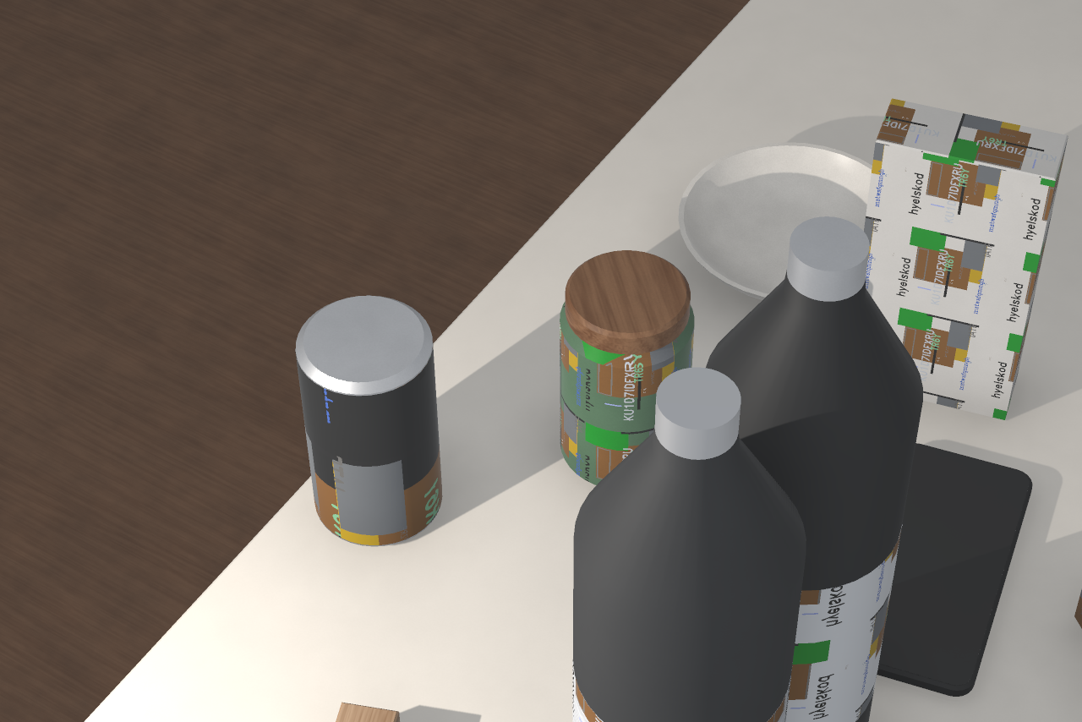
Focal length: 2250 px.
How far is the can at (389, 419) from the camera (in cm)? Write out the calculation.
True span ≈ 6.5 cm
Edges: (304, 425), (437, 416)
Span in the image = √((437 − 304)² + (425 − 416)²) = 133 px
Distance = focal length × true span ÷ span in the image = 2250 × 6.5 ÷ 133 = 110.0 cm
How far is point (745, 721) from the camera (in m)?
0.873
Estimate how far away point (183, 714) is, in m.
1.077
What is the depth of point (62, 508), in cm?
234.8
